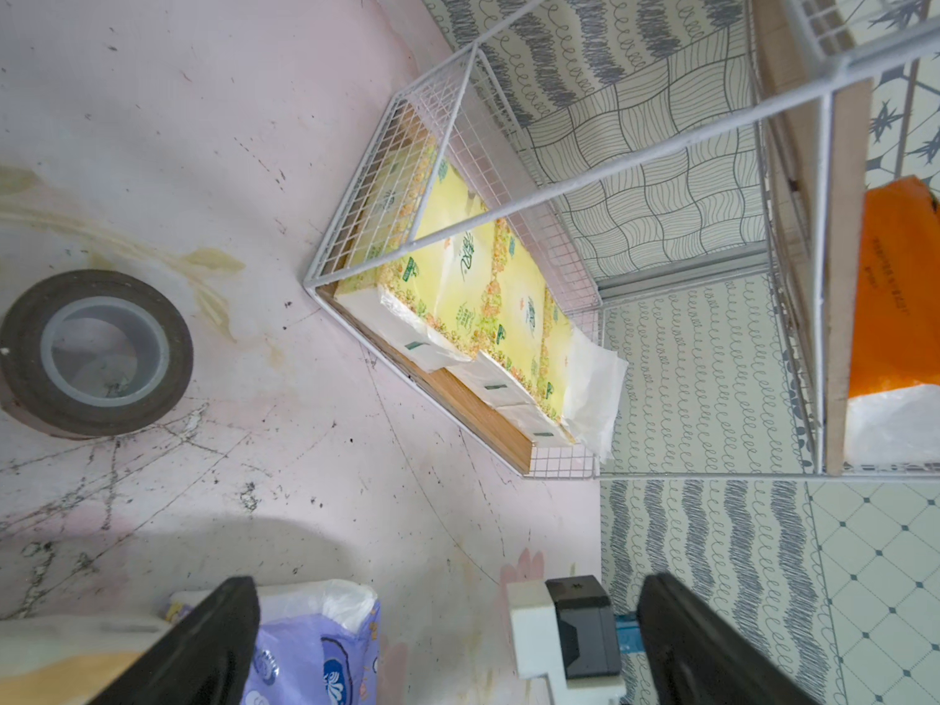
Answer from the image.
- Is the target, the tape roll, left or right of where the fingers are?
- Left.
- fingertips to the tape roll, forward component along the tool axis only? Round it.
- 0.08 metres.
